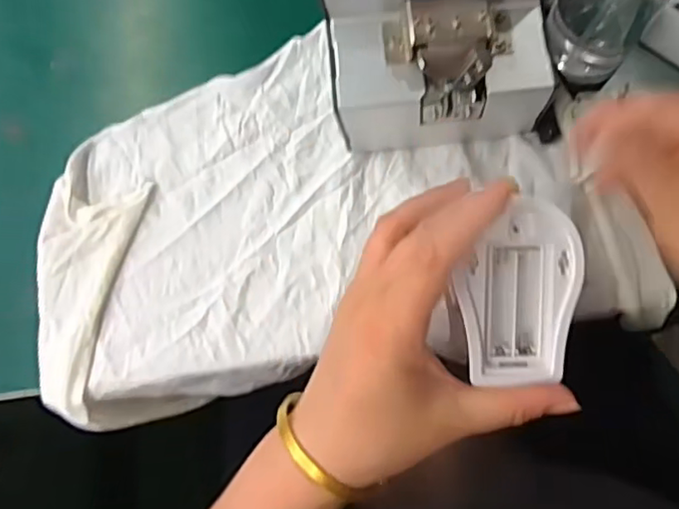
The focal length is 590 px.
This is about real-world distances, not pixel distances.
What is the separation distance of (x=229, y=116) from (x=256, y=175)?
47 millimetres

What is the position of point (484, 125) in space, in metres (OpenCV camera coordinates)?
(0.097, -0.087, 0.377)

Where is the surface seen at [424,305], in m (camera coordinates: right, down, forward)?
(0.036, 0.021, 0.250)

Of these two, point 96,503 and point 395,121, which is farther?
point 96,503

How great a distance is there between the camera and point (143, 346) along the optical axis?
1.294ft

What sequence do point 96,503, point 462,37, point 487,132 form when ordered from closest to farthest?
point 462,37
point 487,132
point 96,503

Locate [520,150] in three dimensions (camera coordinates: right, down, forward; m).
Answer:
(0.122, -0.071, 0.379)

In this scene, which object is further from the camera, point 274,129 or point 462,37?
point 274,129

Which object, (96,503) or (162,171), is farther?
(96,503)

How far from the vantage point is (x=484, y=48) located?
0.299 m

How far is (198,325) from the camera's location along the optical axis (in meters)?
0.392

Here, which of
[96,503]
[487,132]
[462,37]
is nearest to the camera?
[462,37]

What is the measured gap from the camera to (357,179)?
1.278 ft

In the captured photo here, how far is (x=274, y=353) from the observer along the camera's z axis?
0.384 meters

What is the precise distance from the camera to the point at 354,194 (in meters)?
0.389

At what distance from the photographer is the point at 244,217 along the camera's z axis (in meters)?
0.400

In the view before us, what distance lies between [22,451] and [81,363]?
76.0 centimetres

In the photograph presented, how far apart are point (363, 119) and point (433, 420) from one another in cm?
20.1

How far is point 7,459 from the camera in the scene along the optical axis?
102.6 centimetres

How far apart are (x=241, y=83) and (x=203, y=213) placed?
93mm

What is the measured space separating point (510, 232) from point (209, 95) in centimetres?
24.1

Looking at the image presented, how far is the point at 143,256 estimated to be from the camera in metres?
0.406

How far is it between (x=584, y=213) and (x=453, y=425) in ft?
0.581
